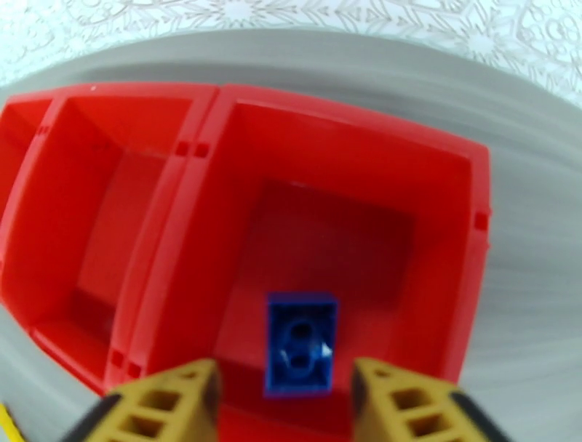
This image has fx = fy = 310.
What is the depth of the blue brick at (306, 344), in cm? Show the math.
Real span ≈ 3.2 cm
Opposite edges: (267, 343), (334, 346)
Span in the image = √((334 − 267)² + (346 − 343)²) = 67 px
Depth = focal length × real span / span in the image = 310 × 3.2 / 67 = 14.8 cm
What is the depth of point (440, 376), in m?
0.084
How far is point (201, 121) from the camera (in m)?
0.117
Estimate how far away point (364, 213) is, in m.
0.179
